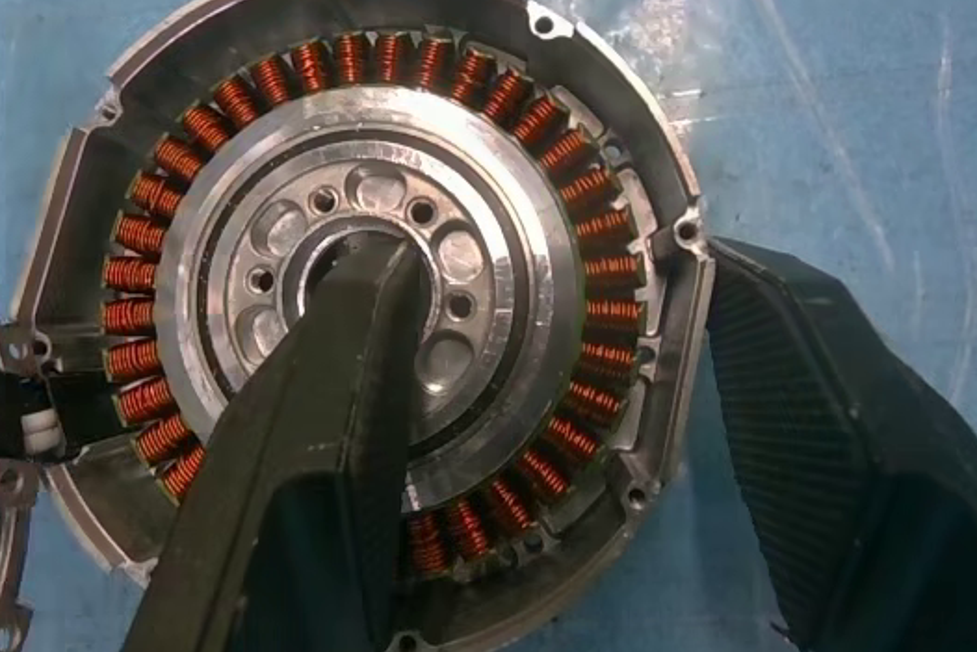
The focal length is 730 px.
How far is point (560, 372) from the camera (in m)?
0.10
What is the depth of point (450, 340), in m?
0.10
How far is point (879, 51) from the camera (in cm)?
11.6
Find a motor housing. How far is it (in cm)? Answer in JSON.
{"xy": [500, 253], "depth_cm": 10.1}
